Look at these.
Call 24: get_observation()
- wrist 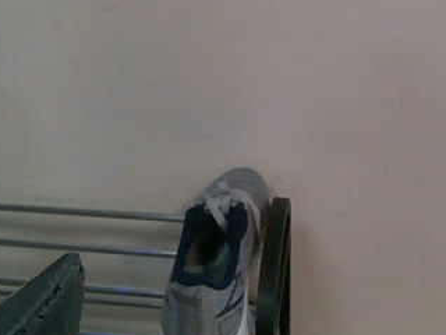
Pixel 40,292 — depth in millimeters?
88

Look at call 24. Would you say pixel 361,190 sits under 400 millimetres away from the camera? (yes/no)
No.

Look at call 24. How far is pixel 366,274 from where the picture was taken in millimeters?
676

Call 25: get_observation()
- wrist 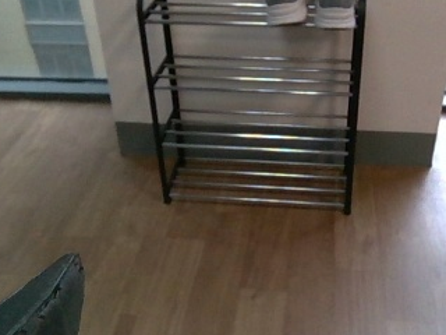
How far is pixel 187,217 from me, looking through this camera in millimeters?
1325

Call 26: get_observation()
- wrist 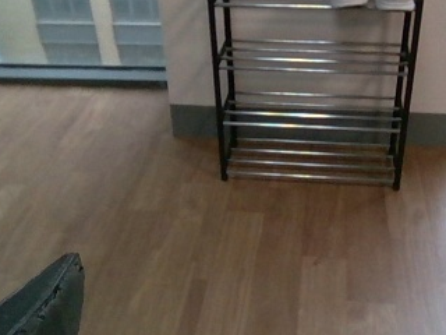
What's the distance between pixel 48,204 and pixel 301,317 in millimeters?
686

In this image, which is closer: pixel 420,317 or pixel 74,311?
pixel 74,311

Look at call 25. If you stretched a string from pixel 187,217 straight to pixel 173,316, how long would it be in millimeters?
293

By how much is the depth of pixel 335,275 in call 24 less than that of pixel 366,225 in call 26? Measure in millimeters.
569

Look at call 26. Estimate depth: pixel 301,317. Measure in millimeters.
1054

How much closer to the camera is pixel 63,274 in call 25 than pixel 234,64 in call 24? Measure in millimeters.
456

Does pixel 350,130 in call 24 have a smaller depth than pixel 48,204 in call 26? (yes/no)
Yes.

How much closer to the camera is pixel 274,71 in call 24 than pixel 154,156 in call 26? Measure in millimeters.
977

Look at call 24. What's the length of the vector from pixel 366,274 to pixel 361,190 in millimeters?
128

